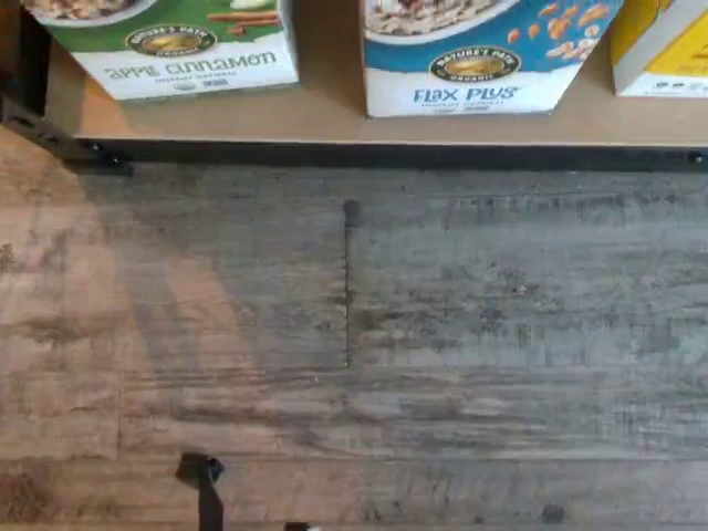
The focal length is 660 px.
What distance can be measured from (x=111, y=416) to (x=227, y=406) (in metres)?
0.091

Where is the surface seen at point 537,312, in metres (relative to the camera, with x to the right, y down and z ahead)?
(0.135, 0.027, 0.518)

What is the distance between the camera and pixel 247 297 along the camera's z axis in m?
0.526

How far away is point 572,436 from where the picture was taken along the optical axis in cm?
51.0

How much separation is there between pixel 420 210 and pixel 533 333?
0.130 metres

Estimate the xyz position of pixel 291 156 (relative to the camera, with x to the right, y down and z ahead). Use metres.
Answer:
(-0.054, -0.091, 0.500)

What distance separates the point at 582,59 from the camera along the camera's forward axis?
1.221 feet

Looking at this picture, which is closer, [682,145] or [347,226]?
[682,145]

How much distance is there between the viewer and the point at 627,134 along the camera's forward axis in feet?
1.486

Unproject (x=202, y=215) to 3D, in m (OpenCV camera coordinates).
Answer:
(-0.128, -0.050, 0.533)

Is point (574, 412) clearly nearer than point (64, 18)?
No

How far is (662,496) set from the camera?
0.504 metres

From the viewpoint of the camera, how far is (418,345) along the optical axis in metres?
0.518

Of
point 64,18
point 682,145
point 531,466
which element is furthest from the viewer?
point 531,466

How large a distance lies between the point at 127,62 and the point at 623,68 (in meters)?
0.309

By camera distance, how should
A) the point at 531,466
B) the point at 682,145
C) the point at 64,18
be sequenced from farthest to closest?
the point at 531,466 > the point at 682,145 > the point at 64,18

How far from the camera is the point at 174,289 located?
0.529 m

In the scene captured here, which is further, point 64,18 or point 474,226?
point 474,226

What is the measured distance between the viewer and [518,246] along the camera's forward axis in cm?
52.3

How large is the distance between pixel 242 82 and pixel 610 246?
30.1cm

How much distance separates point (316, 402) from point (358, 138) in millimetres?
204

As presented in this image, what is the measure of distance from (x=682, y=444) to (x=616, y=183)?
205 mm

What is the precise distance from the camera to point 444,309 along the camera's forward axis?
1.706ft
